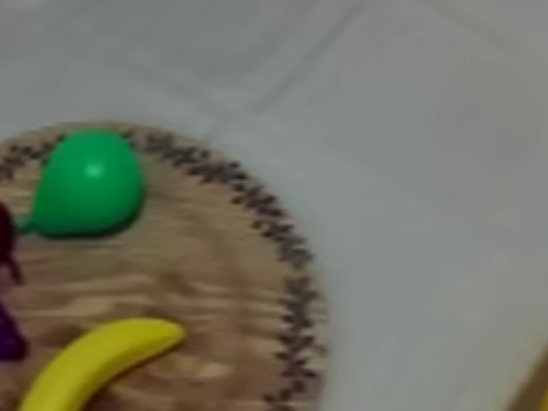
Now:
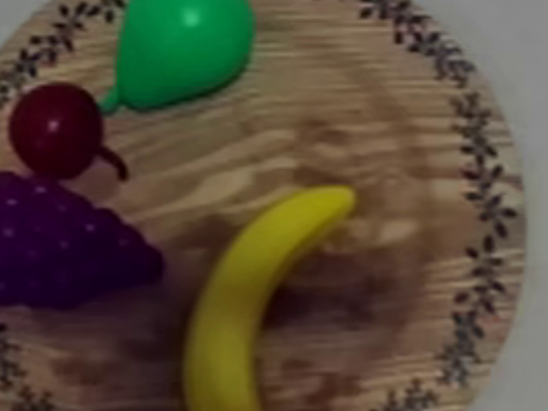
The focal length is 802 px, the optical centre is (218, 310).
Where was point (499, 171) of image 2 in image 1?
[310, 340]
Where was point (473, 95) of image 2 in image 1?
[304, 278]
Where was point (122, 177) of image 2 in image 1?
[16, 282]
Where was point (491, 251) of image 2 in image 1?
[286, 401]
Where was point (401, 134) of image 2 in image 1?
[237, 298]
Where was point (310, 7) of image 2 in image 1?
[196, 188]
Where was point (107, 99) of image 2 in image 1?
[24, 222]
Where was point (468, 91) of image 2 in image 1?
[301, 274]
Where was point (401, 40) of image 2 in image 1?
[258, 226]
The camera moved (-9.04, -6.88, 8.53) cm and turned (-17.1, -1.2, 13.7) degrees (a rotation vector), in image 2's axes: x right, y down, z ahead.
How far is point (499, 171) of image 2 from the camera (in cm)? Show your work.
In image 1: (310, 340)
Lens distortion: too large to triangulate
Depth by eye ≈ 38.2 cm
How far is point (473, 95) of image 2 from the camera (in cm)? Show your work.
In image 1: (304, 278)
Lens distortion: too large to triangulate
Depth by eye ≈ 38.8 cm
